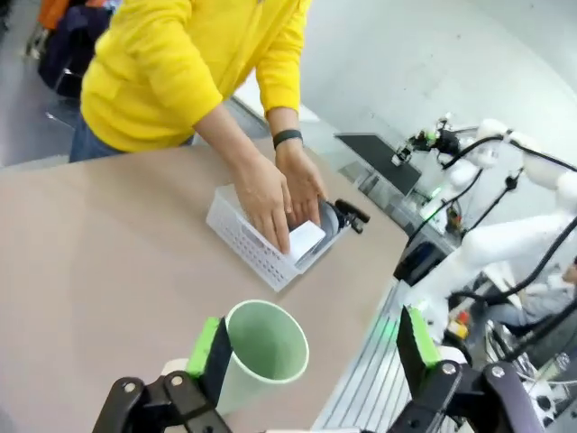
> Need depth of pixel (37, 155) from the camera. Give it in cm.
around 145.7 cm
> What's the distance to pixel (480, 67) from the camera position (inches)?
around 103.2 in
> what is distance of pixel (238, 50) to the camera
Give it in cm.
around 66.6 cm
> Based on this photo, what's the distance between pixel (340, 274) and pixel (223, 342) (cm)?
around 62.2 cm
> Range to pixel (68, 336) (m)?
around 0.312 m
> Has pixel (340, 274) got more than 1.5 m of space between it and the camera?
nope
